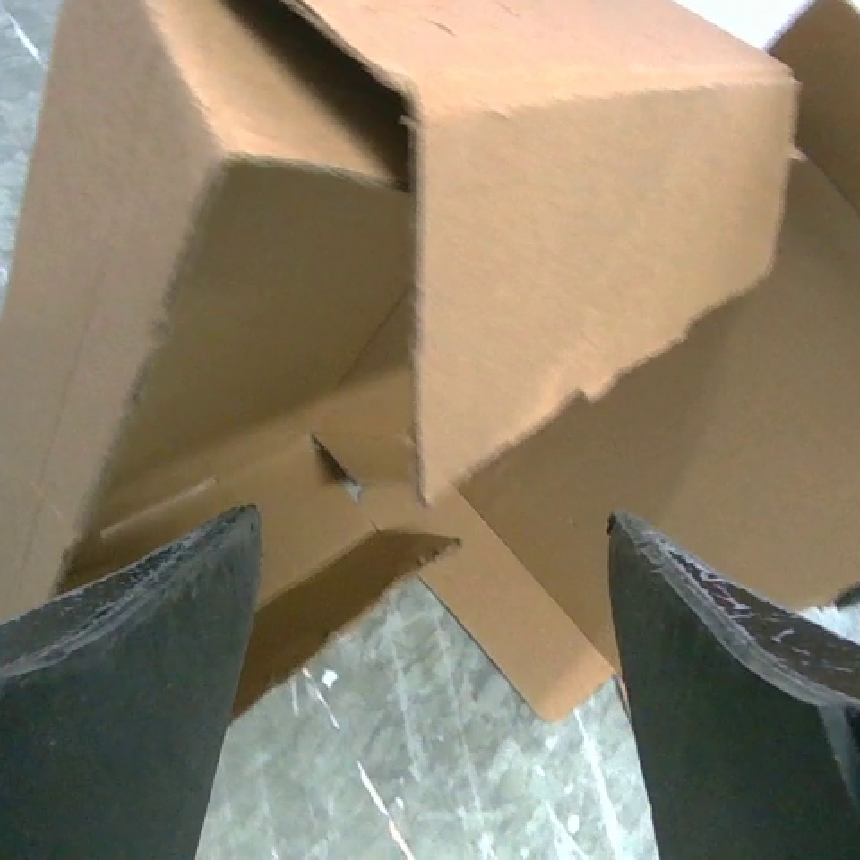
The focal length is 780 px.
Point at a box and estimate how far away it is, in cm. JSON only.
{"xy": [506, 255], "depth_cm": 12.3}
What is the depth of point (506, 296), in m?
0.126
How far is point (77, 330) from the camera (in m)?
0.140
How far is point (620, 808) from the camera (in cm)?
39.6
